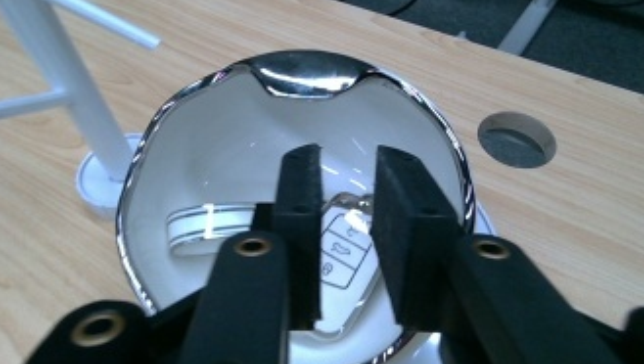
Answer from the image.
**Question:** Camera-wise, point (233, 143) or point (527, 186), which is closer?
**Answer:** point (233, 143)

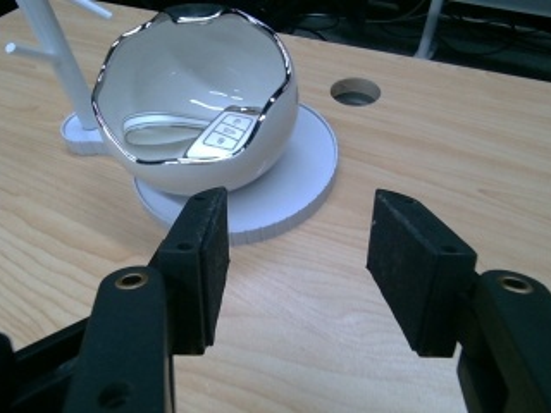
**Question:** Camera-wise, point (388, 92) or point (245, 353), which is closer?
**Answer:** point (245, 353)

